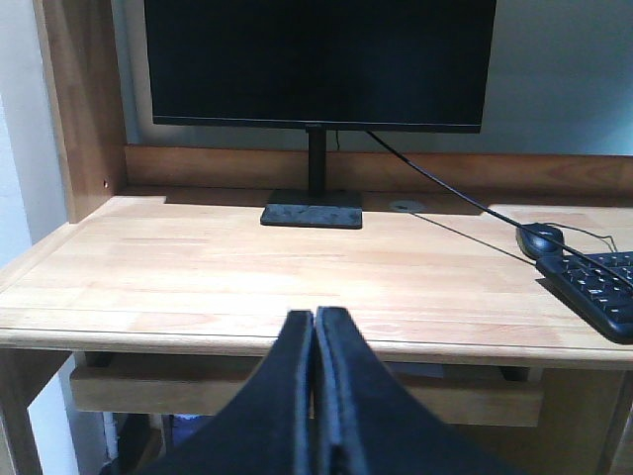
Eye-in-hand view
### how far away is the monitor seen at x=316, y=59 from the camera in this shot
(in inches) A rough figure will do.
32

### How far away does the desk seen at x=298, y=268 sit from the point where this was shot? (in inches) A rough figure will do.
27

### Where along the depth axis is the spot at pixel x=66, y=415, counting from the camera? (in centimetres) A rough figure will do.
96

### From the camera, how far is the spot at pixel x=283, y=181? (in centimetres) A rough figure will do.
101

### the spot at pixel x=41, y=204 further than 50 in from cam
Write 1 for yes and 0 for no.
0

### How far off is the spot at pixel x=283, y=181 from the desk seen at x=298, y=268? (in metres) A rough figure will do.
0.36

